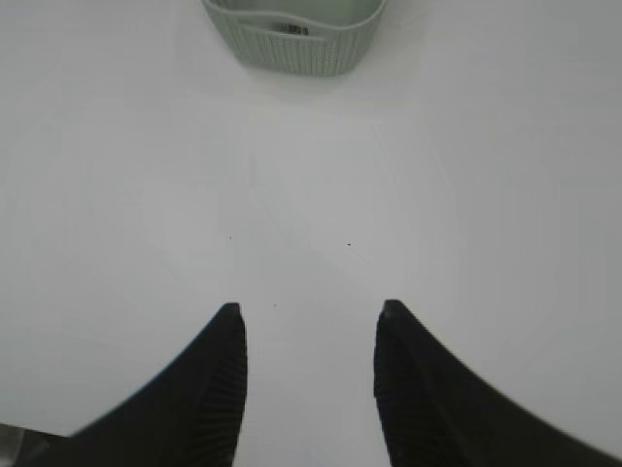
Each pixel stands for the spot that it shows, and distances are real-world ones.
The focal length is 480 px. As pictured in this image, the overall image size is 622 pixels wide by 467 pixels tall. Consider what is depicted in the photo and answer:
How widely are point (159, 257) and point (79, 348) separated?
95 millimetres

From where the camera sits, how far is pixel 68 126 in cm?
42.9

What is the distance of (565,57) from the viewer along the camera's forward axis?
1.454 ft

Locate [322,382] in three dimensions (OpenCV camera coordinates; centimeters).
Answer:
(0.7, 13.3, 38.1)

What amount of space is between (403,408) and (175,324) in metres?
0.331

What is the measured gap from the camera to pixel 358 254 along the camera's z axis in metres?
0.405

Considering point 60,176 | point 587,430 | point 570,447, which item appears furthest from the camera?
point 60,176

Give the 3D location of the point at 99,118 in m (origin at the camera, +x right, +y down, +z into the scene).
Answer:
(-0.192, -0.087, 0.431)

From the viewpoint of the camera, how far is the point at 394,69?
0.442 m

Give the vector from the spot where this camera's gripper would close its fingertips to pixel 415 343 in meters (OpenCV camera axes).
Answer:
(0.021, 0.000, -0.027)

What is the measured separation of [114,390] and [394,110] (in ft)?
1.092

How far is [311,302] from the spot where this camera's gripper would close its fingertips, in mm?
279

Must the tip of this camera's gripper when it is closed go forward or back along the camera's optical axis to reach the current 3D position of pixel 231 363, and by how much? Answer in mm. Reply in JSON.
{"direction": "back", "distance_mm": 22}

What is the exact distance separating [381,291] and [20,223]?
1.023ft

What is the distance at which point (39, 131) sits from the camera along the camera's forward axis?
428 mm

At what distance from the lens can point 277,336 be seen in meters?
0.390

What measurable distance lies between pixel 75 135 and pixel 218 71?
139 millimetres

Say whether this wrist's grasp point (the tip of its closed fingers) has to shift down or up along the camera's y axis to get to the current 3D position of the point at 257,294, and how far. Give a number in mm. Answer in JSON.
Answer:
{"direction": "down", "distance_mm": 40}

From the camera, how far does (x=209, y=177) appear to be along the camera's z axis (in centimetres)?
42.0

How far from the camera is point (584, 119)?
1.413 ft

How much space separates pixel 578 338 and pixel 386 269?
16.2cm

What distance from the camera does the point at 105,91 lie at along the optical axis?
43.6 centimetres

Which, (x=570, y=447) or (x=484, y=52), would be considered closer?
(x=570, y=447)

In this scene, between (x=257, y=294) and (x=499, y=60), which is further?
(x=499, y=60)

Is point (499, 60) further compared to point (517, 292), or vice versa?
point (499, 60)

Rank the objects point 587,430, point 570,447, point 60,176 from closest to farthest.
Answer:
point 570,447 < point 587,430 < point 60,176

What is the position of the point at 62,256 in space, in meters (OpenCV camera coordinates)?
(-0.211, 0.034, 0.405)
